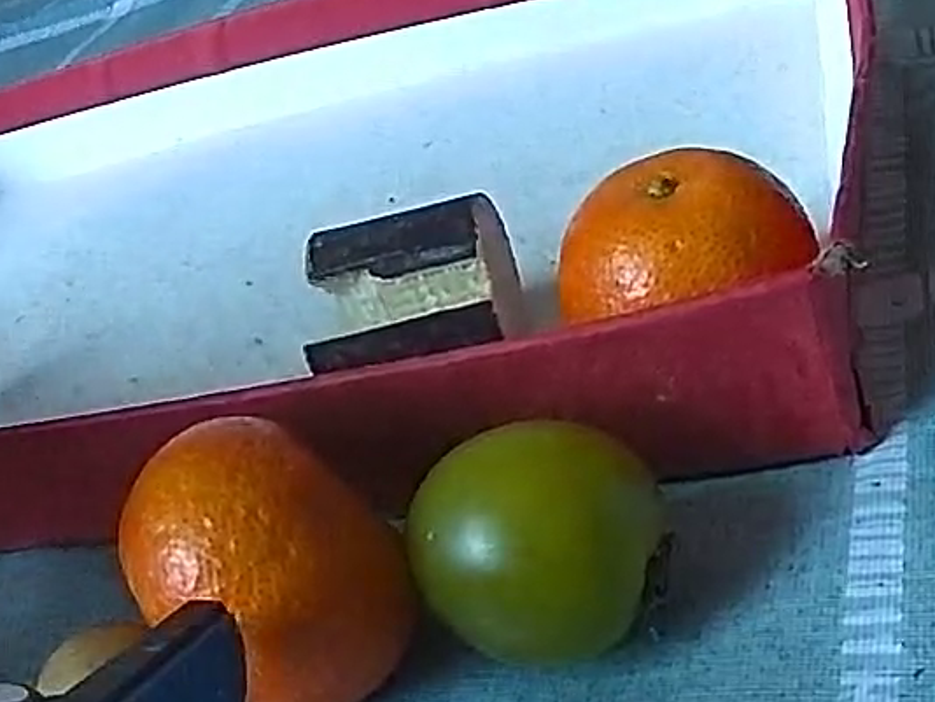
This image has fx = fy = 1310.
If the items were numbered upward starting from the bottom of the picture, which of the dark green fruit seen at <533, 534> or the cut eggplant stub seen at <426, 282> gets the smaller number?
The dark green fruit.
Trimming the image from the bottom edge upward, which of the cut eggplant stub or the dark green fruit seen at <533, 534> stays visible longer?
The cut eggplant stub.
